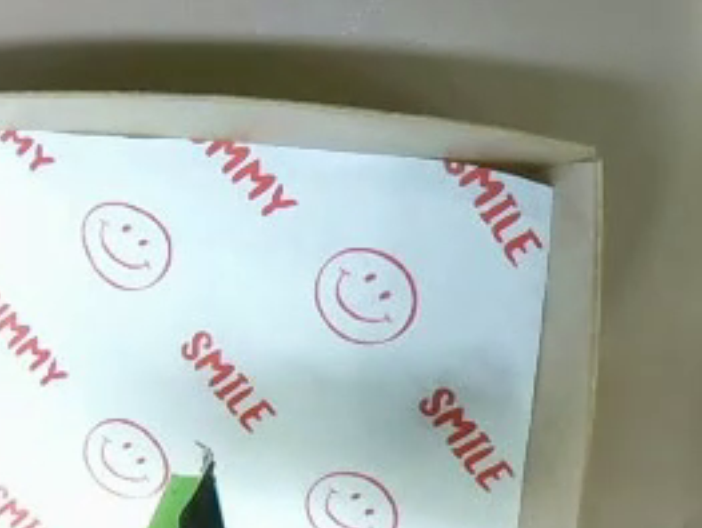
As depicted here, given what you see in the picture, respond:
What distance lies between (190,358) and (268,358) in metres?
0.015

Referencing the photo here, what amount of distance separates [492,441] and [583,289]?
3.5 cm

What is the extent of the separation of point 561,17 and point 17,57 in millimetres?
99

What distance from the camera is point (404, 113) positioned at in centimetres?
15.8

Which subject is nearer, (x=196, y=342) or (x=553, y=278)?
(x=553, y=278)

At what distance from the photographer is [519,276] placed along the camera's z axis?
0.158m

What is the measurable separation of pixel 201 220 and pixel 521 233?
2.22 inches

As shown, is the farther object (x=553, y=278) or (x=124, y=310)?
(x=124, y=310)

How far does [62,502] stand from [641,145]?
0.452ft

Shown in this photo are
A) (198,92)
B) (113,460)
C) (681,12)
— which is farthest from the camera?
(113,460)

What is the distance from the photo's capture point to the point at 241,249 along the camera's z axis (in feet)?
0.560

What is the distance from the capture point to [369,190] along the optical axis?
161 mm

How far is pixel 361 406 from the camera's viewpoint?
0.175 m

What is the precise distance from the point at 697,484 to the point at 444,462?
0.154 feet

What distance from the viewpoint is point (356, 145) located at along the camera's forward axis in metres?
0.156

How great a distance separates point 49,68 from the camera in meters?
0.170

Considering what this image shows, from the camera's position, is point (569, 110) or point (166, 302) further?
point (166, 302)

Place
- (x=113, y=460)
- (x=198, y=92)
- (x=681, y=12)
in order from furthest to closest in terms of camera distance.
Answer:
1. (x=113, y=460)
2. (x=198, y=92)
3. (x=681, y=12)

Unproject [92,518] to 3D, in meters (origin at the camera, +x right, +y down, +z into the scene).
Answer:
(-0.056, 0.054, 0.196)

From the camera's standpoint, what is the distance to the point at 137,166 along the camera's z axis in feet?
0.553

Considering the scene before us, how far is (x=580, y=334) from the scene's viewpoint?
15.5 cm

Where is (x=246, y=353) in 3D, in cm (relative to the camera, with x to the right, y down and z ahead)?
(-1.9, 1.6, 17.7)

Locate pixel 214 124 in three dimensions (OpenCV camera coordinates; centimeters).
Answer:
(-2.3, -2.3, 15.6)
